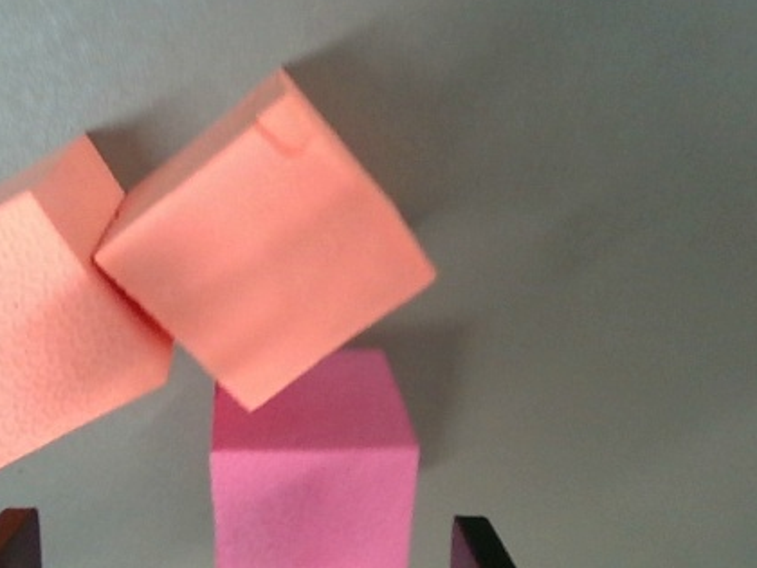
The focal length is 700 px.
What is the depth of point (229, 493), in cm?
20.0
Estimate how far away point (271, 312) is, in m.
0.18
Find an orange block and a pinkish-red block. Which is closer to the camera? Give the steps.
Orange block: pixel (258, 244), depth ~ 16.8 cm
Pinkish-red block: pixel (314, 469), depth ~ 19.9 cm
Compare the depths: 16.8 < 19.9
Answer: orange block
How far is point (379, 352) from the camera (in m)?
0.25
